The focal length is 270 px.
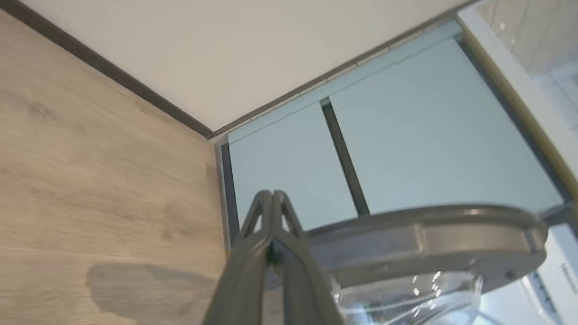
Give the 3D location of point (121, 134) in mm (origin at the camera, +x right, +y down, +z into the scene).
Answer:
(-474, -78, 732)

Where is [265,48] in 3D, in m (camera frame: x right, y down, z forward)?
(-0.069, -0.339, 0.795)

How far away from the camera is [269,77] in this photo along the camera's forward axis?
0.892 m

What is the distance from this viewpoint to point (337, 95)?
0.880 metres

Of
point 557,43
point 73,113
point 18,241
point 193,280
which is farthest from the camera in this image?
point 557,43

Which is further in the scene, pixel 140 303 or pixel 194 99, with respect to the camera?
pixel 194 99

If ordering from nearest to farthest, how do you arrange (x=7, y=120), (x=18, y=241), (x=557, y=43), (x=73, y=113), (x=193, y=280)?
(x=18, y=241), (x=7, y=120), (x=73, y=113), (x=193, y=280), (x=557, y=43)

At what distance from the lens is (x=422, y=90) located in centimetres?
75.2

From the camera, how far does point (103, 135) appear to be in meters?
0.678

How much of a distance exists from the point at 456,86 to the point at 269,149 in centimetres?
57.1

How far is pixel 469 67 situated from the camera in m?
0.721

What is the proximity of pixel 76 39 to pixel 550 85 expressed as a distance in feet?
5.233

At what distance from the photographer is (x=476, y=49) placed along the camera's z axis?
72.5 cm

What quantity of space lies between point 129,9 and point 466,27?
34.71 inches

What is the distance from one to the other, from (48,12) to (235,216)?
0.768 metres

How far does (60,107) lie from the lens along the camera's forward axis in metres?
0.604

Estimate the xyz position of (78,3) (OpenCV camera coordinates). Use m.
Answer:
(-0.508, -0.386, 0.600)

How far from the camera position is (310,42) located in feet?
2.624

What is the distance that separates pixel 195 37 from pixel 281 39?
0.805ft

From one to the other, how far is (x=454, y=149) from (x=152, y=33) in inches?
32.78

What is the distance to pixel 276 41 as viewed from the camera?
30.86 inches

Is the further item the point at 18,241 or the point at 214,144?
the point at 214,144

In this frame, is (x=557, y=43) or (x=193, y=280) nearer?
(x=193, y=280)
